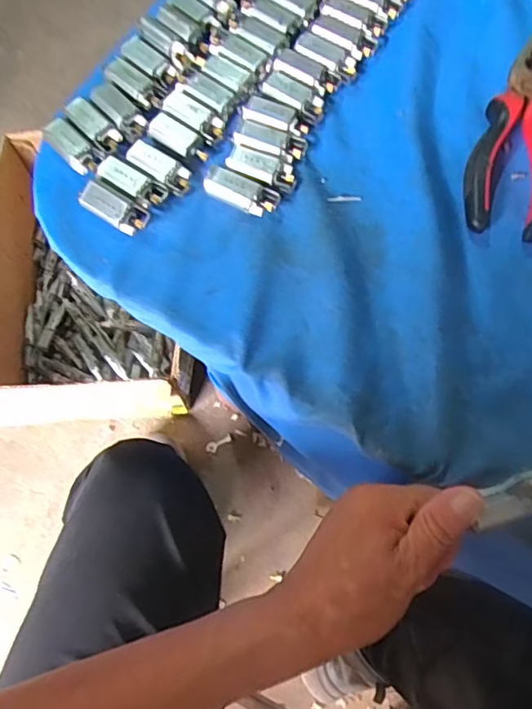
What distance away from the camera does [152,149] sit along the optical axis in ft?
1.234

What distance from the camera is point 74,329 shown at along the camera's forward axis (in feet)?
3.240

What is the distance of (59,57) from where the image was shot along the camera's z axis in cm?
119.8

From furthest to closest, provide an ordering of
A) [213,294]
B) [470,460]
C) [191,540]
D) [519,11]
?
[191,540], [519,11], [213,294], [470,460]

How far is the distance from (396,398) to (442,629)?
37.6 cm

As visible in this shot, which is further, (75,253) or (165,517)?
(165,517)

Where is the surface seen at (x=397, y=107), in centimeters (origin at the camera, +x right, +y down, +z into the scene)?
(9.1, -17.0, 39.1)

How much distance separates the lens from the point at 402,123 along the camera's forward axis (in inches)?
15.22

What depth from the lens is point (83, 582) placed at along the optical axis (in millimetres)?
426

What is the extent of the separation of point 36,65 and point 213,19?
96.7 centimetres

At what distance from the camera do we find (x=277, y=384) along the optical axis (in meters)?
0.336

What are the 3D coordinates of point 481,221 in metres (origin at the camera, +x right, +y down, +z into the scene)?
(0.136, -0.084, 0.358)

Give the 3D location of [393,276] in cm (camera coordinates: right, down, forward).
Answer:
(8.0, -4.9, 35.6)

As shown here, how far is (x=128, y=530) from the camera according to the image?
0.437m

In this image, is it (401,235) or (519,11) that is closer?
(401,235)

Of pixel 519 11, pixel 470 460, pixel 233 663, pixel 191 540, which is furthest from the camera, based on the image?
pixel 191 540

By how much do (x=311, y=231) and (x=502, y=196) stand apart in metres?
0.130

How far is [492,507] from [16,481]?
2.776 feet

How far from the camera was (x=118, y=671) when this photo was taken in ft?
0.911

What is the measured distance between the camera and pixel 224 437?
969 millimetres

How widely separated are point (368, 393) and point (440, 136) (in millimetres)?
190

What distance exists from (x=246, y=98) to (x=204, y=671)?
0.344m

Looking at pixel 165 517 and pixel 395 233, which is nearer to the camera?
pixel 395 233
